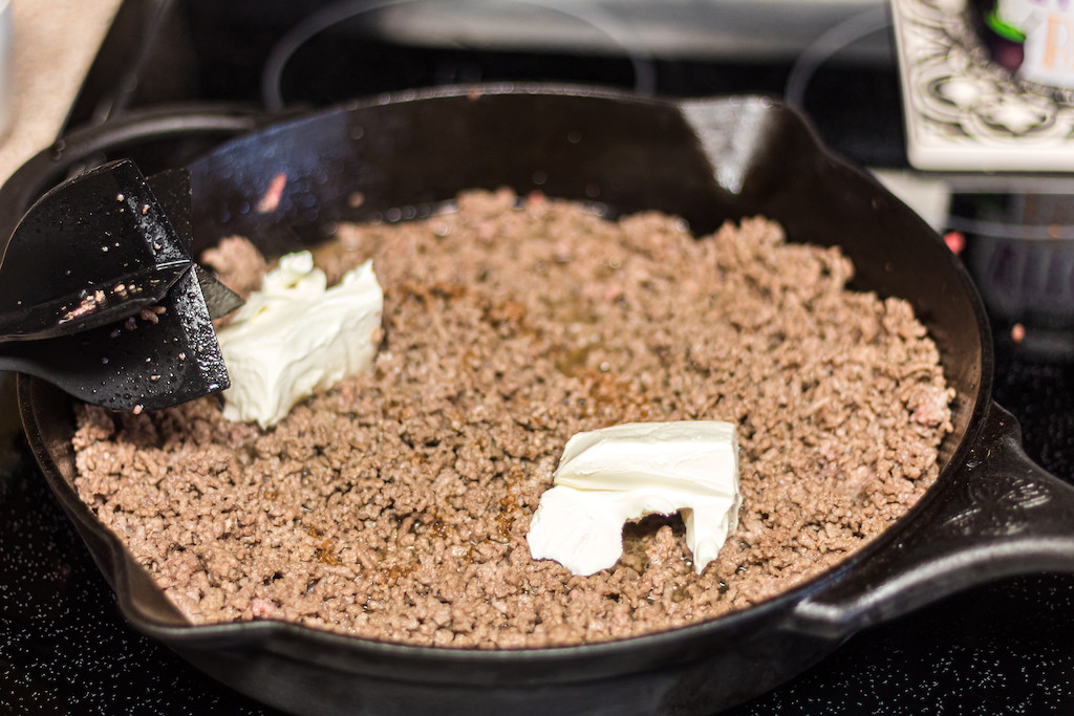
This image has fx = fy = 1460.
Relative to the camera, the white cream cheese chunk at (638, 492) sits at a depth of 0.40 m.
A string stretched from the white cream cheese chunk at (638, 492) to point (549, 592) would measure 0.04 m.
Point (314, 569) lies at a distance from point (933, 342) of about 0.20 m.
